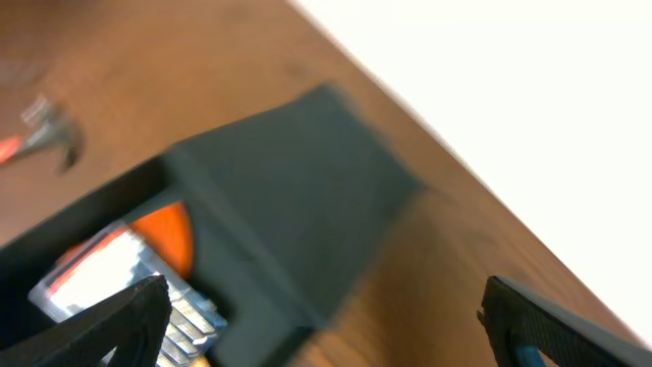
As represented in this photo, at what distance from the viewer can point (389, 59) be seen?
0.44 meters

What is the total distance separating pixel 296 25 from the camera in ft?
1.52

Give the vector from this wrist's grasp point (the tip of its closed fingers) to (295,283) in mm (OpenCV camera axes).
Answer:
(-22, 49, 178)

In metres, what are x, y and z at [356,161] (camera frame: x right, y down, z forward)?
(0.042, -0.026, 0.424)

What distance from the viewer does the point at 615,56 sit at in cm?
28.3

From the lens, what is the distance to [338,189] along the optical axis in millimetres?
397

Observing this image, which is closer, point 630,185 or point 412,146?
point 630,185

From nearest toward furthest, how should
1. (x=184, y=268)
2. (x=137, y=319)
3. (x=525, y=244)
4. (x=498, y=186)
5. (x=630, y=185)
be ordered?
(x=137, y=319)
(x=184, y=268)
(x=630, y=185)
(x=498, y=186)
(x=525, y=244)

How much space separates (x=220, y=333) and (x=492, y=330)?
0.28 m

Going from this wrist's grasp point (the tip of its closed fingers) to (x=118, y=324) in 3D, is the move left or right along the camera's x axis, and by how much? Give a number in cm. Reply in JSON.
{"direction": "left", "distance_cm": 4.5}

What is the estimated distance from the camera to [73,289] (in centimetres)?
26.3

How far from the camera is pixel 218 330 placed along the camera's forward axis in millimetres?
299

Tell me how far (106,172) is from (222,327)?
0.19 meters

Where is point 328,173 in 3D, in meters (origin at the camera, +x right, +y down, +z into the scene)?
(0.007, -0.010, 0.400)

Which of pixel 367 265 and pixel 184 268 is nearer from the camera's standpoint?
pixel 184 268

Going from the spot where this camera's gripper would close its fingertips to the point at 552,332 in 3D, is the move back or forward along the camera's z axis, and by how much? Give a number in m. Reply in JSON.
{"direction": "back", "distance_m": 0.028}

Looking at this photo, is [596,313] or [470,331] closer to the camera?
[470,331]

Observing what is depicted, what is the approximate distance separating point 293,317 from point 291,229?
0.10 meters

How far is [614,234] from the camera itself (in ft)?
1.26

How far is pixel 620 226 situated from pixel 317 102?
385mm

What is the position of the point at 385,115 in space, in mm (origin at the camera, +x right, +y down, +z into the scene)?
(88, -94, 467)

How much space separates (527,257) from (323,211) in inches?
12.88

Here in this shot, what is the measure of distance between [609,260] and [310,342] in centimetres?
38.6

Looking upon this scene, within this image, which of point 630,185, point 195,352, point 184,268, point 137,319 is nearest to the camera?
point 137,319

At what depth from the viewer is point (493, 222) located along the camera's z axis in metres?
0.47

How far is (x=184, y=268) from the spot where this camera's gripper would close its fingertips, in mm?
251

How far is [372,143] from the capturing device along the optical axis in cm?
44.3
